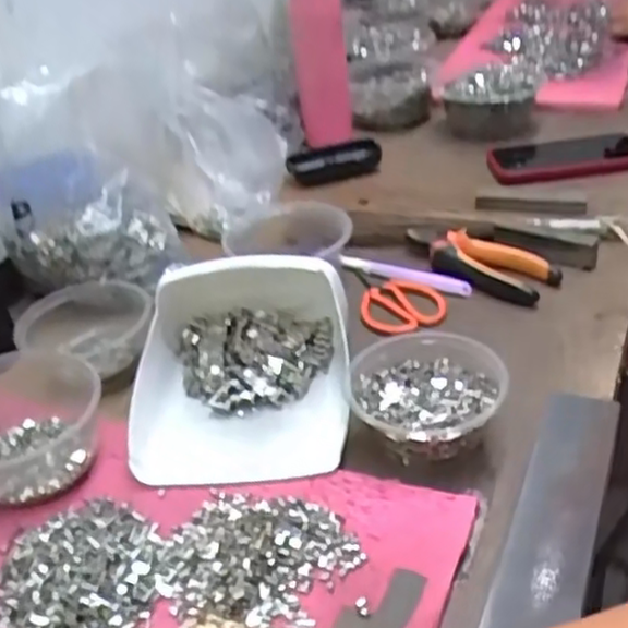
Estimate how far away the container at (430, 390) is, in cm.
54.4
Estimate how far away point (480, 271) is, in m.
0.708
